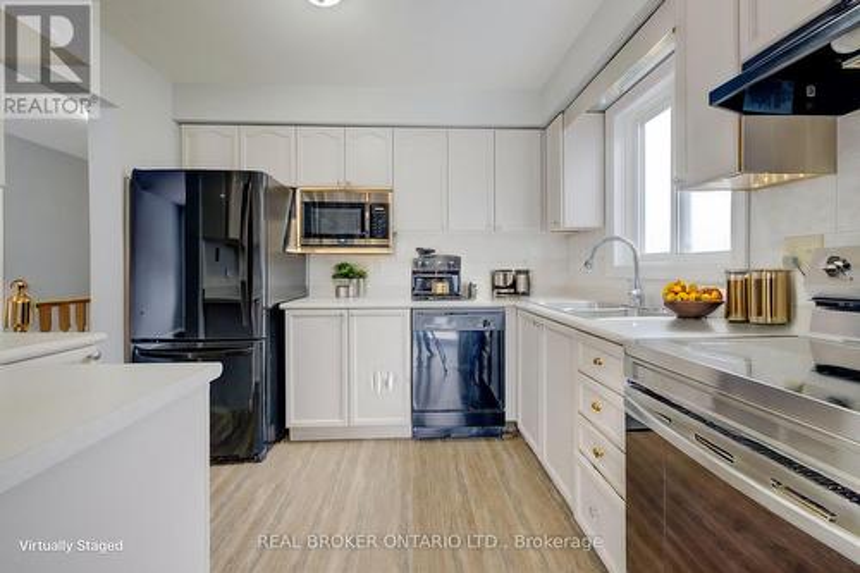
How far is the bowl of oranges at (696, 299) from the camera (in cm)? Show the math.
Endpoints: (661, 291), (723, 303)
Physical size ≈ 24.3 cm
Size in the image = √((723 − 661)² + (303 − 291)²) = 63 px
Focal length ≈ 430 px
Depth = focal length × physical size ÷ size in the image = 430 × 24.3 ÷ 63 = 165.9 cm
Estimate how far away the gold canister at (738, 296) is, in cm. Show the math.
Endpoints: (737, 269), (736, 323)
Physical size ≈ 19.3 cm
Size in the image = √((737 − 736)² + (323 − 269)²) = 54 px
Depth = focal length × physical size ÷ size in the image = 430 × 19.3 ÷ 54 = 153.7 cm
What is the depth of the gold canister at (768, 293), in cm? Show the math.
Endpoints: (770, 269), (770, 324)
Physical size ≈ 18.6 cm
Size in the image = 324 − 269 = 55 px
Depth = focal length × physical size ÷ size in the image = 430 × 18.6 ÷ 55 = 145.4 cm
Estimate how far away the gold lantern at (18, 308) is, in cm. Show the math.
Endpoints: (21, 278), (18, 332)
Physical size ≈ 23.6 cm
Size in the image = √((21 − 18)² + (332 − 278)²) = 54 px
Depth = focal length × physical size ÷ size in the image = 430 × 23.6 ÷ 54 = 187.9 cm
